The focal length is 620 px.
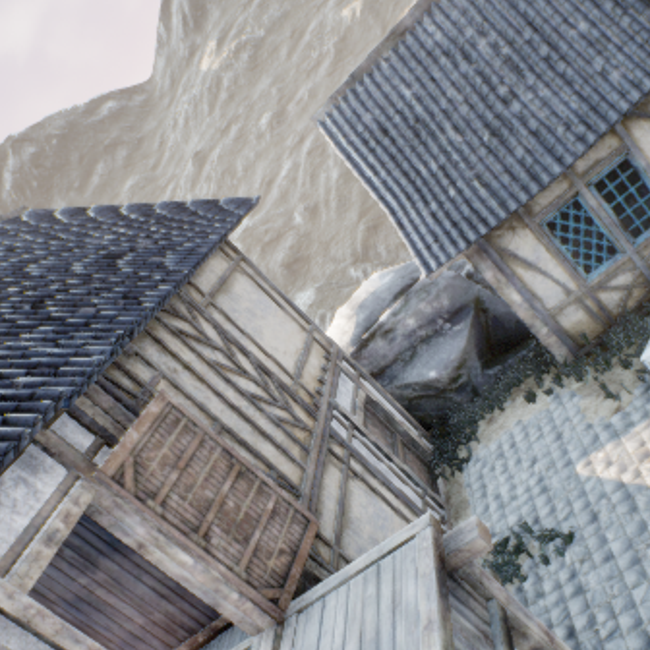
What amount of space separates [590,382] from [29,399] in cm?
863

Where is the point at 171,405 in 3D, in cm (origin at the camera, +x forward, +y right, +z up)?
(600, -150, -80)

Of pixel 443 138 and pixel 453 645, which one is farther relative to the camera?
pixel 443 138

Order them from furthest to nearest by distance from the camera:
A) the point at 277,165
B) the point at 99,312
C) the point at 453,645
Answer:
the point at 277,165, the point at 99,312, the point at 453,645

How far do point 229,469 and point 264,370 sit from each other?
9.33 feet

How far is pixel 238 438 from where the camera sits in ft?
23.5

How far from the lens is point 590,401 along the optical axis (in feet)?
32.1

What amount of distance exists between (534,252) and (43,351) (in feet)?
25.3

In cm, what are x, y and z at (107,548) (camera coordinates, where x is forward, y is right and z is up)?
(626, -228, -235)

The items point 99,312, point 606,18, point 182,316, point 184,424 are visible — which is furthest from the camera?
point 606,18

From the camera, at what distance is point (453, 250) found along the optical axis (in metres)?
9.93

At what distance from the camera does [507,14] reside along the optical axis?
33.6 feet

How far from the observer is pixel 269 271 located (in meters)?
46.6

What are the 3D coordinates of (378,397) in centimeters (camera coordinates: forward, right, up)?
(1153, 100, -140)

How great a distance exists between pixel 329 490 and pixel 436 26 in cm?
780

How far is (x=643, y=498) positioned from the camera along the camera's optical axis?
751 centimetres

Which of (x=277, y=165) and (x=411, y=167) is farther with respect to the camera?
(x=277, y=165)

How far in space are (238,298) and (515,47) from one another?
575 cm

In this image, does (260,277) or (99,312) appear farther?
(260,277)

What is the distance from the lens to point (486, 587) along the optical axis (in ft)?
16.0

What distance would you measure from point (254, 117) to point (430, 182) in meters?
64.2

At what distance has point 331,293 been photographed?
38397 millimetres

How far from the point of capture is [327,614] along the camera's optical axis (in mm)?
5097
